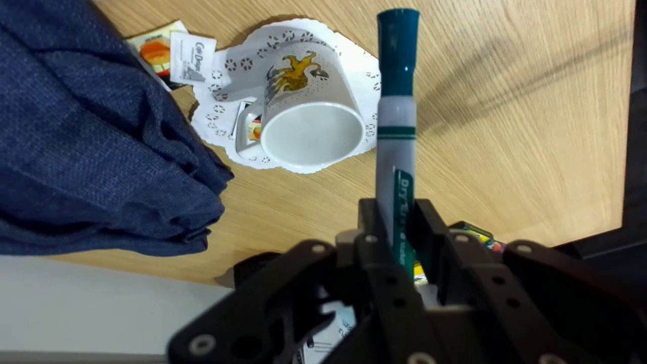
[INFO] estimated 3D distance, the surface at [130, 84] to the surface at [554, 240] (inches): 42
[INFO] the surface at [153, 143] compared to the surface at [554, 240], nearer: surface at [153, 143]
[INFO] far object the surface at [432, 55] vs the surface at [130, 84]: surface at [432, 55]
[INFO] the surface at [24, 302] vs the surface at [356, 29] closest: surface at [356, 29]
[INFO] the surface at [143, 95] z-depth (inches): 13
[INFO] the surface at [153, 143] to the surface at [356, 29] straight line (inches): 9
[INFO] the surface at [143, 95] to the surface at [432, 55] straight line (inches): 11
